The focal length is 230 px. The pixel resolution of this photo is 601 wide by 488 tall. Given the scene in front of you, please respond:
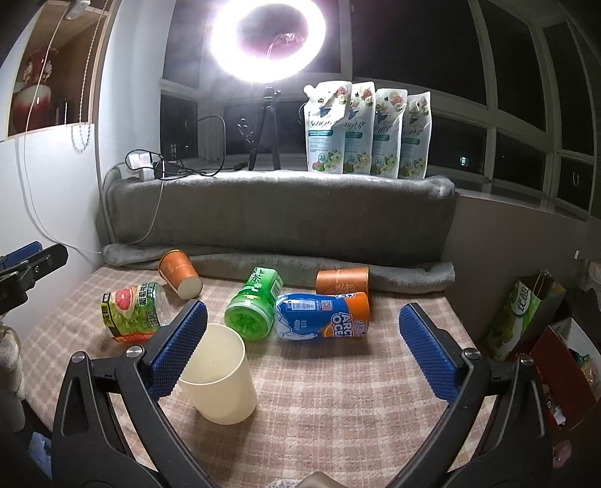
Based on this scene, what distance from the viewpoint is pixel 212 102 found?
39.78 inches

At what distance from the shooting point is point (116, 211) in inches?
18.17

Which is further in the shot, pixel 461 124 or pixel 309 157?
pixel 461 124

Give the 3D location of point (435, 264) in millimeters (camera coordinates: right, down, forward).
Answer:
(268, 54, 408)

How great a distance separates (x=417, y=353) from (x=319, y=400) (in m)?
0.184

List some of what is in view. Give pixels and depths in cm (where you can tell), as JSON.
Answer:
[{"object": "checked cloth", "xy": [338, 394], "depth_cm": 21.5}, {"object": "cream cup", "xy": [222, 379]}]

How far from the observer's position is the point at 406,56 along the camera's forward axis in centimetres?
83.1

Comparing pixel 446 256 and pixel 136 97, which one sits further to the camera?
pixel 136 97

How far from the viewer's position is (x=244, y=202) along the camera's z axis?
428mm

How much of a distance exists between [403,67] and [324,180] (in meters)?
1.014

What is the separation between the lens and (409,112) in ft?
1.450

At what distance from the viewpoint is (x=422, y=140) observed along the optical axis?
44.5 centimetres

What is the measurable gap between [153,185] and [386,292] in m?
0.538

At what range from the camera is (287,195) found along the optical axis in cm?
41.3

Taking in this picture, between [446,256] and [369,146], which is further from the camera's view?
[369,146]

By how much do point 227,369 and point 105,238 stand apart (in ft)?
1.934

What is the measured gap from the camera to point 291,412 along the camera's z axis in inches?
7.65

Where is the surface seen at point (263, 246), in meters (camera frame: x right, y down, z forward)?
(-0.075, 0.018, 0.455)
